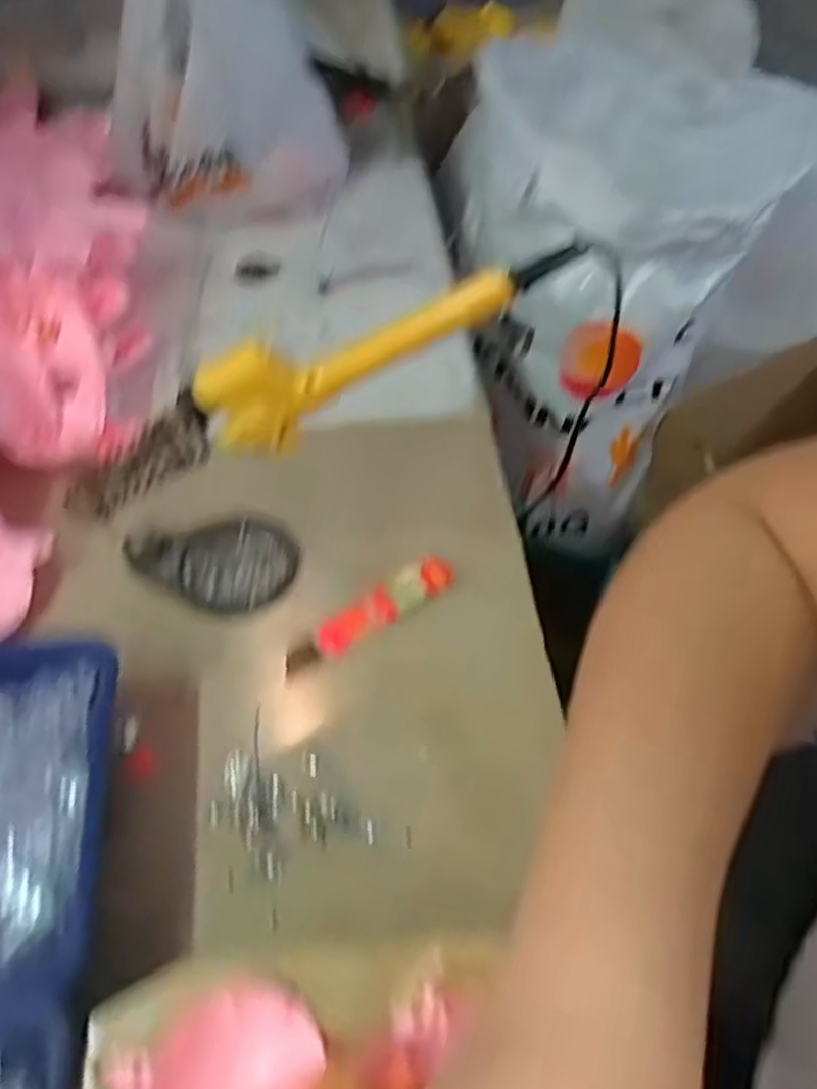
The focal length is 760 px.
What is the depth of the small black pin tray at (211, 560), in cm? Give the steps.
Edges: (130, 569), (296, 540)
True size parallel to the image plane ≈ 9.5 cm
Size in pixels = √((296 - 130)² + (569 - 540)²) = 169 px
Distance = focal length × true size / size in pixels = 760 × 9.5 / 169 = 42.7 cm
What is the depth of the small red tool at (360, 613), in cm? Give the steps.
Edges: (285, 669), (449, 563)
True size parallel to the image plane ≈ 10.4 cm
Size in pixels = √((449 - 285)² + (669 - 563)²) = 195 px
Distance = focal length × true size / size in pixels = 760 × 10.4 / 195 = 40.5 cm
